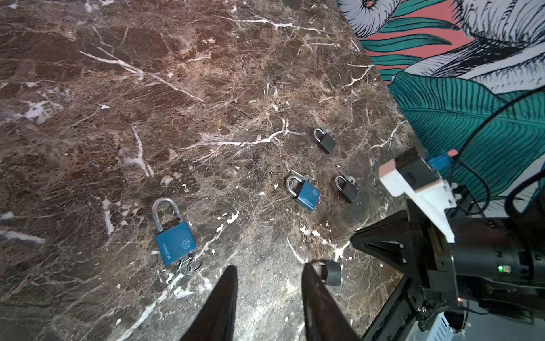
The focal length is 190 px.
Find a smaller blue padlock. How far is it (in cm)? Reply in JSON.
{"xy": [307, 197], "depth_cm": 31.8}
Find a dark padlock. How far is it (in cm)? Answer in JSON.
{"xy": [326, 142], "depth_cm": 37.6}
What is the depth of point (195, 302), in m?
0.230
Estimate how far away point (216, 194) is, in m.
0.277
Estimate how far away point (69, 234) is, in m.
0.205
